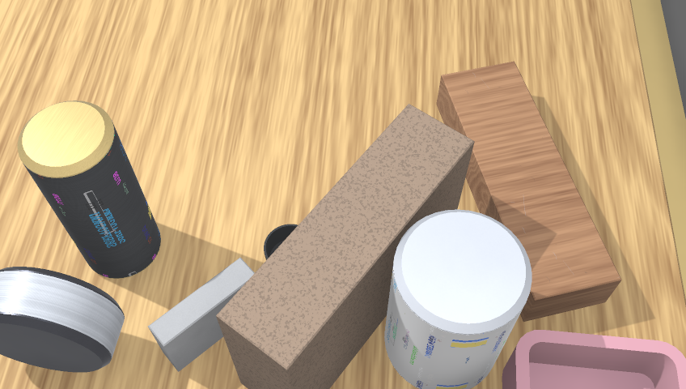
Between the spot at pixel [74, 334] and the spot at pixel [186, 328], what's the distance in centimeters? 6
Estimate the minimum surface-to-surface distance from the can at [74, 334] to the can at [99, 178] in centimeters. 3
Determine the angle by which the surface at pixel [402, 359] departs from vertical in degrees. 0
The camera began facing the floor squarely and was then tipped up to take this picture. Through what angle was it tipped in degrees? 32
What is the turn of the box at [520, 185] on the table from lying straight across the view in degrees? 76
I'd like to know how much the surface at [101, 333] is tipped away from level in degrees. 71
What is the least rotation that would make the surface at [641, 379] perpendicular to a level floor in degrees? 89
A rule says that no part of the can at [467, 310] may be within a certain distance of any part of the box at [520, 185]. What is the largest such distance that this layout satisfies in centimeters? 2
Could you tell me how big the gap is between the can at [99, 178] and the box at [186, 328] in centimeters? 6
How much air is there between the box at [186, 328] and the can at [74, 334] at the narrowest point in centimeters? 2
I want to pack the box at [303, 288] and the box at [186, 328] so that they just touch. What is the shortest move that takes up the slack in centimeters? 2
